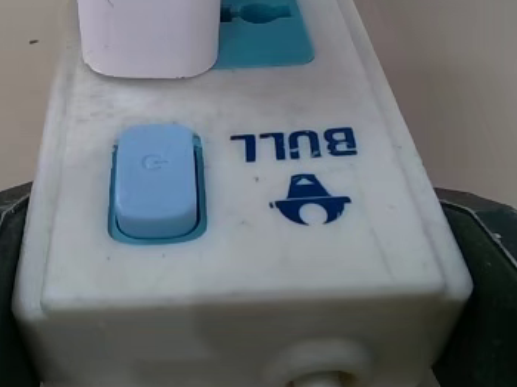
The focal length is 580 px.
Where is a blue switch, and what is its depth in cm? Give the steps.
Pixel: (151, 180)
Edge pixels: (111, 183), (203, 183)
Size in pixels = 203 - 111 = 92 px
True size: about 1.2 cm
Depth = focal length * true size / size in pixels = 580 * 1.2 / 92 = 7.6 cm
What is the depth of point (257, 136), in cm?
8.3
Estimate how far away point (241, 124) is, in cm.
8.5
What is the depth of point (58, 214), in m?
0.075
